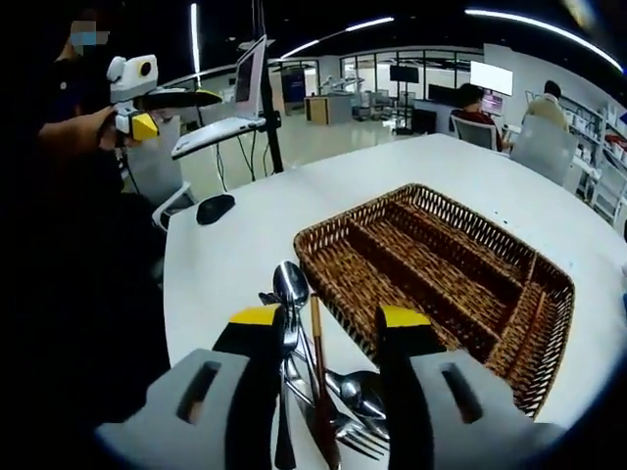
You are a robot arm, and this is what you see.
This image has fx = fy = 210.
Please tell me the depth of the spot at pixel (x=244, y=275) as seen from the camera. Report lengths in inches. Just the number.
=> 11
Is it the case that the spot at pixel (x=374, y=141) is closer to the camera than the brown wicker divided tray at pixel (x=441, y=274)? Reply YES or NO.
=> NO
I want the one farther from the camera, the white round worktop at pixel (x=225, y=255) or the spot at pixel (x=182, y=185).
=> spot at pixel (x=182, y=185)
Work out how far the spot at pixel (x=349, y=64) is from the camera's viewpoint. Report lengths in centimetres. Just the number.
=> 515
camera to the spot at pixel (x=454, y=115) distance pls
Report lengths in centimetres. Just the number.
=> 146
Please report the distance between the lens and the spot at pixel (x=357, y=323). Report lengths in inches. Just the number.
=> 7
